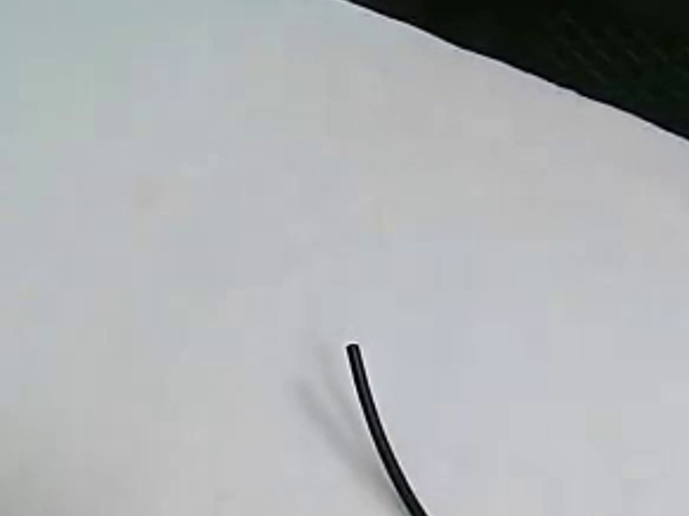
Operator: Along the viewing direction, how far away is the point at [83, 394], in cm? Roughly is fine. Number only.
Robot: 33
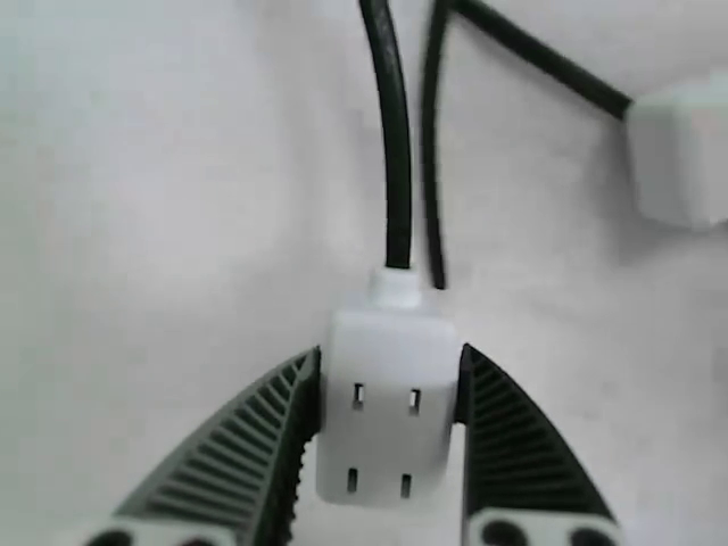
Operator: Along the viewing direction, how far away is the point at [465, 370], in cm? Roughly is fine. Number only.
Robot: 12
